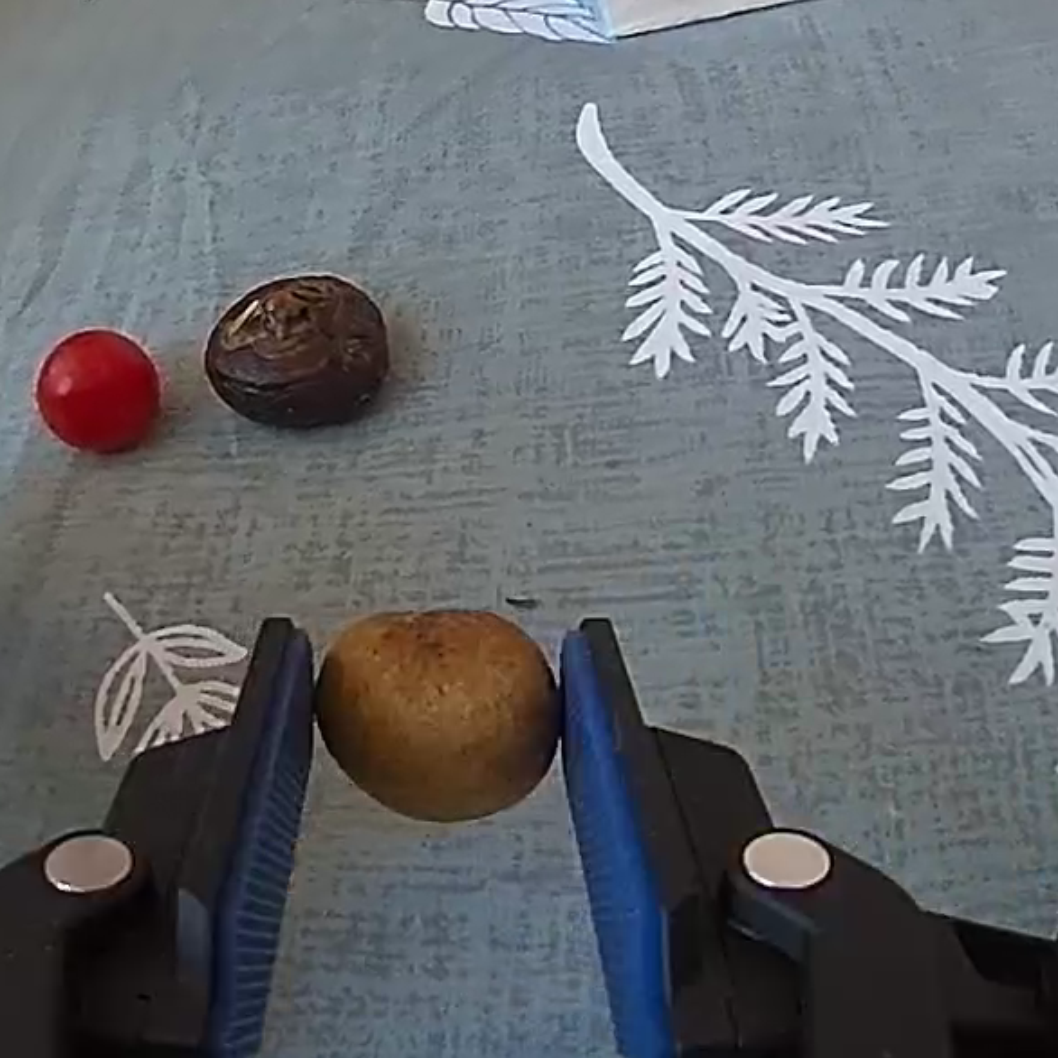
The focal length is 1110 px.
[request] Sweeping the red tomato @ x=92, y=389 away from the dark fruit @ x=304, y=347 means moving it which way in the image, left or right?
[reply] left
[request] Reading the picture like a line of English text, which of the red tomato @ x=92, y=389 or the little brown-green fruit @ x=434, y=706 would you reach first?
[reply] the red tomato
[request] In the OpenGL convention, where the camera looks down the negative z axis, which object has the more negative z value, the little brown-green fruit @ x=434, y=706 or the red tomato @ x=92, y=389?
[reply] the red tomato
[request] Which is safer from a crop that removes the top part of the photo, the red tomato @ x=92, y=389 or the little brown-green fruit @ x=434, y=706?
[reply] the little brown-green fruit
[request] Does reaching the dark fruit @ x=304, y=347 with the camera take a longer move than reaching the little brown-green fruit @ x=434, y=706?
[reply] yes
